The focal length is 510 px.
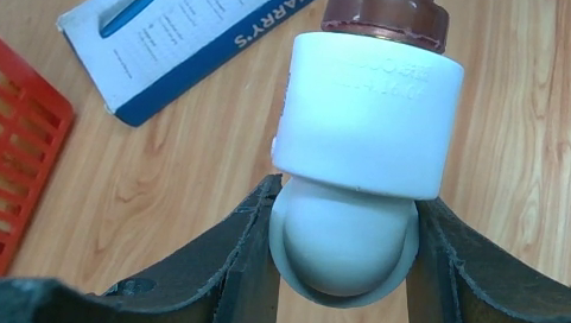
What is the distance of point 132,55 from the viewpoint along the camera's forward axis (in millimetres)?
413

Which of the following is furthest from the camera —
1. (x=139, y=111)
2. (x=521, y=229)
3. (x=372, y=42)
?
(x=139, y=111)

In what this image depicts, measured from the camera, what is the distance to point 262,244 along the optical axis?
104 millimetres

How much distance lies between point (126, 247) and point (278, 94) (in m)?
0.159

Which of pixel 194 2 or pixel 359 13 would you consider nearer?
pixel 359 13

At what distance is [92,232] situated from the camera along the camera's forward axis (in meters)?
0.409

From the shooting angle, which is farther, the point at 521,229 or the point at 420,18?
the point at 521,229

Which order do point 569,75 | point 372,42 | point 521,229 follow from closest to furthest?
1. point 372,42
2. point 521,229
3. point 569,75

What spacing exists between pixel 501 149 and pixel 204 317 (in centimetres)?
31.9

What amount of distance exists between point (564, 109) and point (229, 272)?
326mm

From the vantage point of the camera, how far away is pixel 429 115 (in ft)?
0.317

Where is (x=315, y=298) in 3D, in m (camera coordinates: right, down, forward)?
(0.007, 0.029, 0.111)

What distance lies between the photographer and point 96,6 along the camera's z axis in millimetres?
438

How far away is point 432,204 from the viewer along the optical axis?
119 millimetres

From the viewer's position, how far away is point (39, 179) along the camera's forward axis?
16.38 inches

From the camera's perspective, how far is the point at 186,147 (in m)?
0.409

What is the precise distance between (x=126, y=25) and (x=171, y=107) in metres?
0.075

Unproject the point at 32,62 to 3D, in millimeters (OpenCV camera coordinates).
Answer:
(-224, -89, 482)

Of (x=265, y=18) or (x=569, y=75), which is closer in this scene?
(x=569, y=75)

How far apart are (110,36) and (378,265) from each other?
377mm

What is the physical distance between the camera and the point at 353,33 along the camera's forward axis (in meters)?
0.098

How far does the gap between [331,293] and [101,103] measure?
0.381m

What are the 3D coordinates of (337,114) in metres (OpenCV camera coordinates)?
(0.010, -0.009, 0.096)
